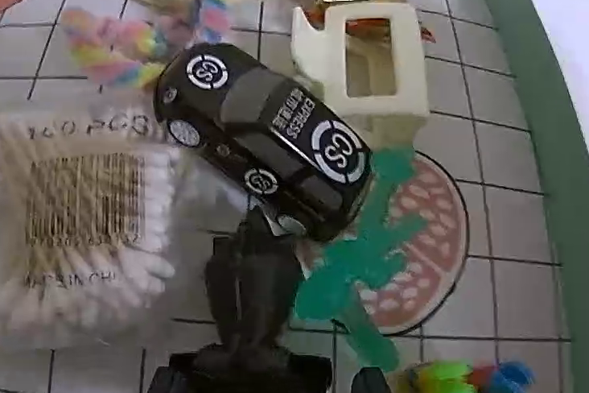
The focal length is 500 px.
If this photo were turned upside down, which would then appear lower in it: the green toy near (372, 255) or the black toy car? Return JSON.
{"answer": "the black toy car"}
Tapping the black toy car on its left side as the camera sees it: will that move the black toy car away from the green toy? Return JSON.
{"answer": "no"}
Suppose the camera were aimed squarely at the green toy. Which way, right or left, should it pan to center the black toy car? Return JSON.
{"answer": "left"}
